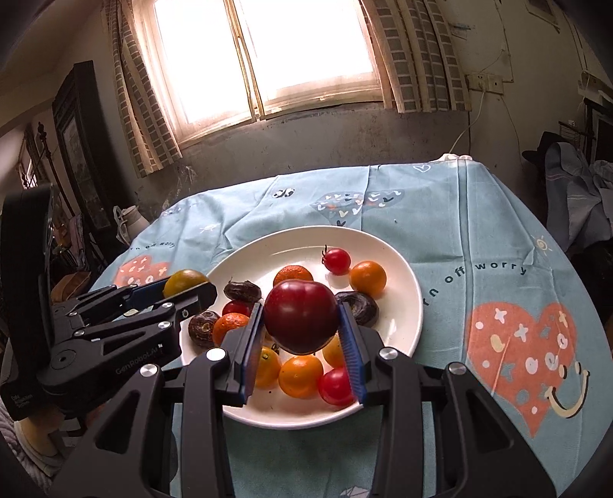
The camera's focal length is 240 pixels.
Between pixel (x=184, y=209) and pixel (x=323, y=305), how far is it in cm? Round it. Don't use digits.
Sixty-five centimetres.
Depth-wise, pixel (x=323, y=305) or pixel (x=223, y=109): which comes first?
Pixel (x=323, y=305).
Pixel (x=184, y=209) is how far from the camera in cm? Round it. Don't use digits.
Sixty-three centimetres.
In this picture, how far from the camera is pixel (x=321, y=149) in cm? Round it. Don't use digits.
Ninety-eight centimetres.
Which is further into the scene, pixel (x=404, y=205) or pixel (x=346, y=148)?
Pixel (x=346, y=148).
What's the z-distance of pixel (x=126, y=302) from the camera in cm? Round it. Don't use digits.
Fourteen centimetres.
